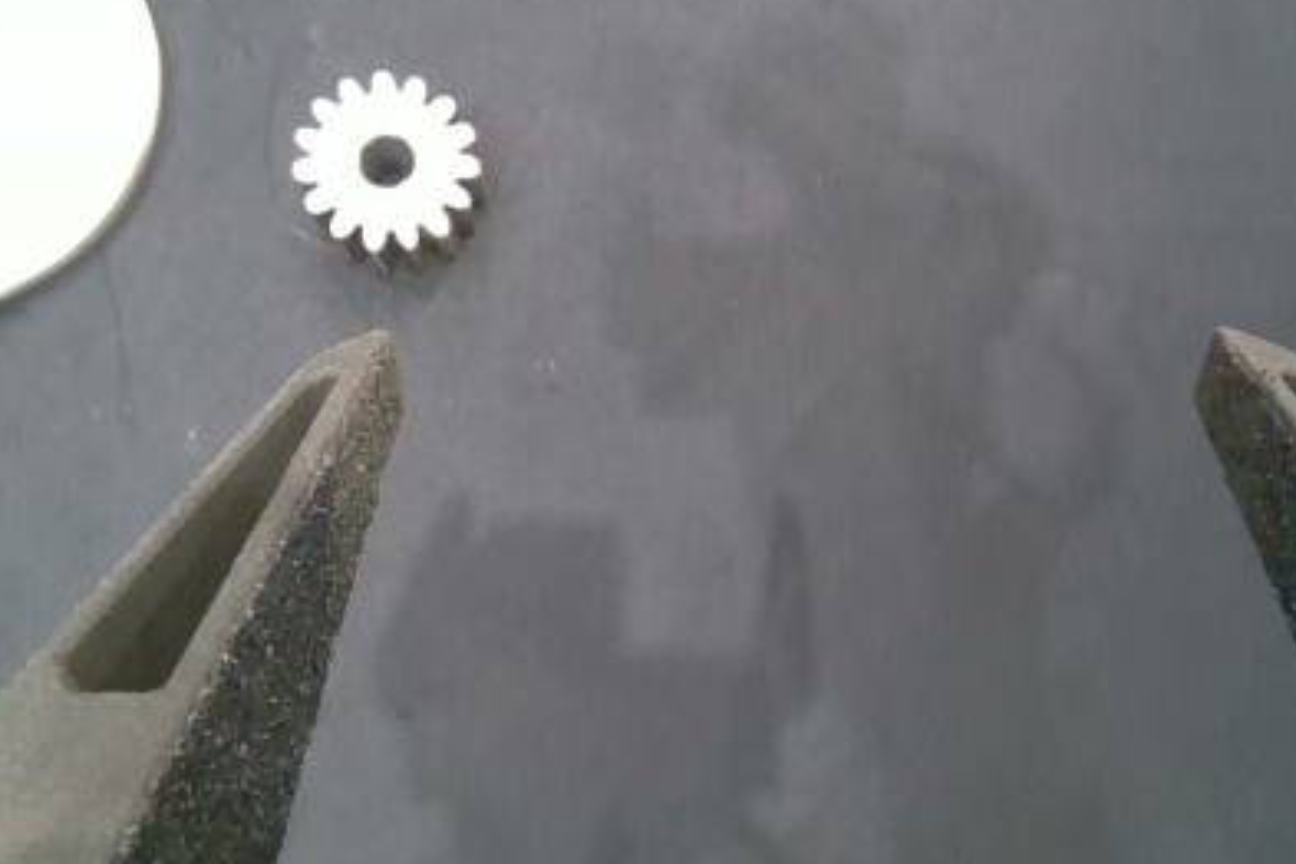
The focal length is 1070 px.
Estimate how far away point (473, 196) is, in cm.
32.5
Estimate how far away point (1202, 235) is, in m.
0.36
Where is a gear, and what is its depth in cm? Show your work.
Location: (390, 166)
Opposite edges: (312, 126), (472, 206)
Apparent size = √((472 - 312)² + (206 - 126)²) = 179 px
Physical size ≈ 4.9 cm
Depth = focal length × physical size / apparent size = 1070 × 4.9 / 179 = 29.3 cm
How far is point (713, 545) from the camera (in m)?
0.33
